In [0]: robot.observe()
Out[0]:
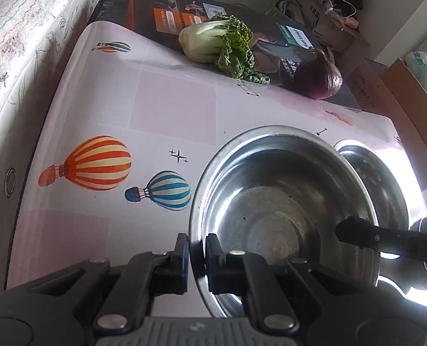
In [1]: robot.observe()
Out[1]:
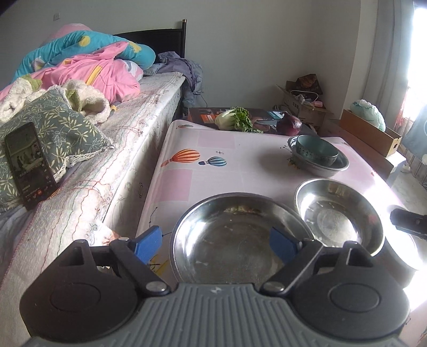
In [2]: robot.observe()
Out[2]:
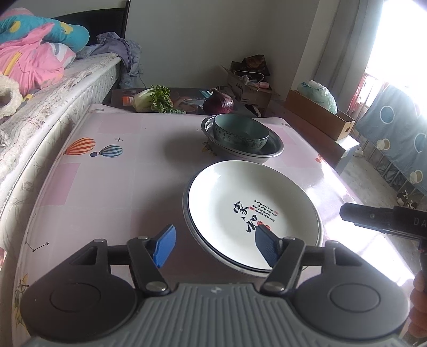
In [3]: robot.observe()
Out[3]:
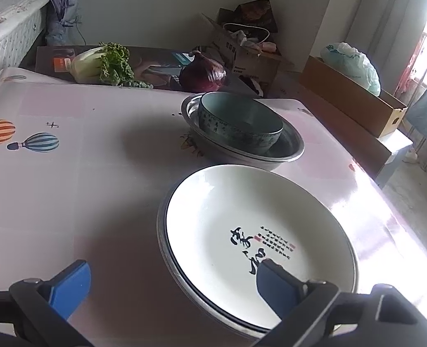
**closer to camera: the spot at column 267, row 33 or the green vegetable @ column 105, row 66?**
Of the spot at column 267, row 33 and the green vegetable @ column 105, row 66, the one in front from the camera's view is the green vegetable @ column 105, row 66.

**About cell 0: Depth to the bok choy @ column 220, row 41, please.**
Relative to the camera, the bok choy @ column 220, row 41 sits at a depth of 42.9cm.

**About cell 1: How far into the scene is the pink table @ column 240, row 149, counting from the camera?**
Looking through the camera, the pink table @ column 240, row 149 is about 51.3cm away.

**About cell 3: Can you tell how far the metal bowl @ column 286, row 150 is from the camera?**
From where the picture was taken, the metal bowl @ column 286, row 150 is about 39.6cm away.

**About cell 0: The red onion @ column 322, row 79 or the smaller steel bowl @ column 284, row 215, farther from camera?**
Comparing the red onion @ column 322, row 79 with the smaller steel bowl @ column 284, row 215, the object at greater depth is the red onion.

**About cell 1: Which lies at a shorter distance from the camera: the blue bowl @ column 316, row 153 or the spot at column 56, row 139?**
The blue bowl @ column 316, row 153 and the spot at column 56, row 139 differ in depth, and the closer of them is the spot at column 56, row 139.

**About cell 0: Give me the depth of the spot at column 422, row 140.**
Relative to the camera, the spot at column 422, row 140 sits at a depth of 82.1cm.

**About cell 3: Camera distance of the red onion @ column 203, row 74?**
Relative to the camera, the red onion @ column 203, row 74 sits at a depth of 63.1cm.

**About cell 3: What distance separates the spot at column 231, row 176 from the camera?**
The distance from the camera to the spot at column 231, row 176 is 32.2cm.

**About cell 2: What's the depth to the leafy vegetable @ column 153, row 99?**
The leafy vegetable @ column 153, row 99 is at a depth of 53.0cm.

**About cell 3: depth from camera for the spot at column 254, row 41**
The distance between the camera and the spot at column 254, row 41 comes out to 163.2cm.

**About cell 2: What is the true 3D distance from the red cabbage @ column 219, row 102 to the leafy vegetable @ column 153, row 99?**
Taking depth into account, the red cabbage @ column 219, row 102 and the leafy vegetable @ column 153, row 99 are 20.9cm apart.

